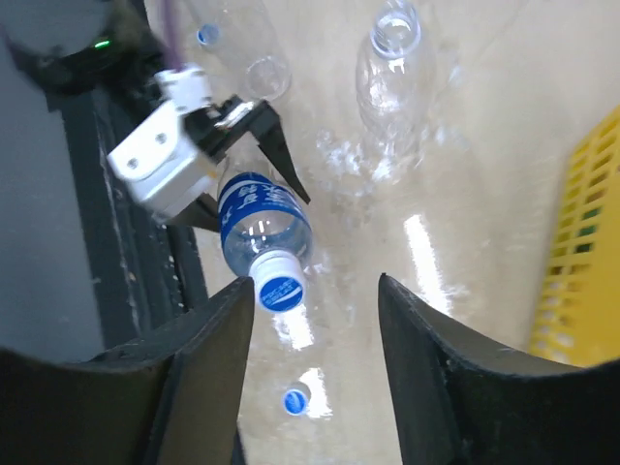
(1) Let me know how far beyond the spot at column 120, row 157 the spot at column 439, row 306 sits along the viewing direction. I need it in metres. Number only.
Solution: 0.213
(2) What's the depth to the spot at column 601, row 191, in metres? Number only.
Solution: 0.306
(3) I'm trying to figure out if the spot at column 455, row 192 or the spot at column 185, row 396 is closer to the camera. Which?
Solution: spot at column 185, row 396
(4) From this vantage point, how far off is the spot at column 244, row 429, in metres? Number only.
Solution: 0.444
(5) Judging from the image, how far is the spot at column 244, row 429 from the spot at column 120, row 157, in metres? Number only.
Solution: 0.360
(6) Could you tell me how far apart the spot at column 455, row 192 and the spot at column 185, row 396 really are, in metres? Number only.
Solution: 0.400
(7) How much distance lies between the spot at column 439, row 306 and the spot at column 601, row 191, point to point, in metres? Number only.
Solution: 0.186
